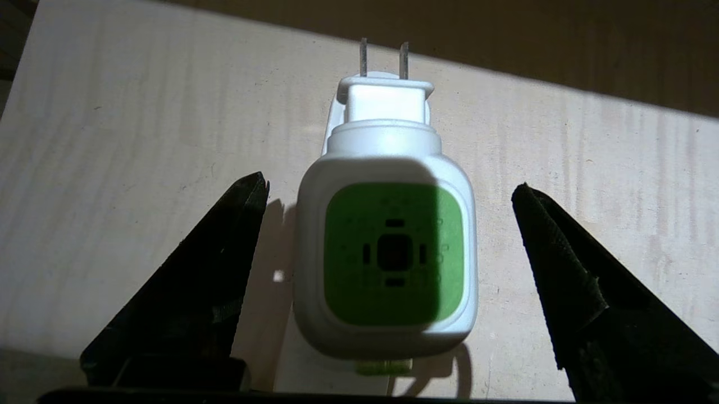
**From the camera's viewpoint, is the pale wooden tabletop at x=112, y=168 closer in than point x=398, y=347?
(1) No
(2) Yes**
(1) No

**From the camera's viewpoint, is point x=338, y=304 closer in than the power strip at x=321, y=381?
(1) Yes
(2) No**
(1) Yes

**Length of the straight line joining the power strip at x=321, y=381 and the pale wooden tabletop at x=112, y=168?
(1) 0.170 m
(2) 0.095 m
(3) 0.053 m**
(1) 0.170 m

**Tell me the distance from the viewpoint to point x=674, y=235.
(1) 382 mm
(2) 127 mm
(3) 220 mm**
(3) 220 mm

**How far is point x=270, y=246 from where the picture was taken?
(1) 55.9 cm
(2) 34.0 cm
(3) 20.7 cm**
(3) 20.7 cm

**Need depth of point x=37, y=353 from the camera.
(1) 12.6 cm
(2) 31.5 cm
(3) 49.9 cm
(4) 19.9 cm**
(4) 19.9 cm

